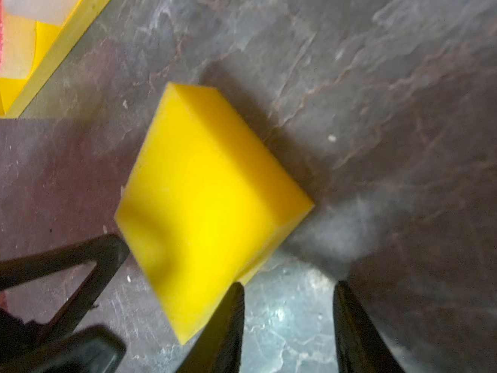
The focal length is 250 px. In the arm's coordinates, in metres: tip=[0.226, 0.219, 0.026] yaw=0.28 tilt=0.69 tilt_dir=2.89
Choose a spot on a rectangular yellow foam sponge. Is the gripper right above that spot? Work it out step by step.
Rectangular yellow foam sponge: at (213, 205)
Where the gripper would land: (303, 275)
Offset right in the image ≈ -0.024 m
Offset up in the image ≈ 0.032 m
Image right, in the arm's axes = (cos(yaw), sin(yaw)) = (cos(0.28), sin(0.28)) = (0.961, 0.276)
Image up, in the arm's axes = (-sin(yaw), cos(yaw)) = (-0.276, 0.961)
Move = offset right · image right + offset up · image up = -0.024 · (0.961, 0.276) + 0.032 · (-0.276, 0.961) = (-0.032, 0.024) m
New position = tip + move = (0.226, 0.219) + (-0.032, 0.024) = (0.194, 0.243) m
Distance to move = √((-0.032)² + 0.024²) = 0.040 m
Lined up (within 0.02 m)? 0.040 ≥ 0.02, so no
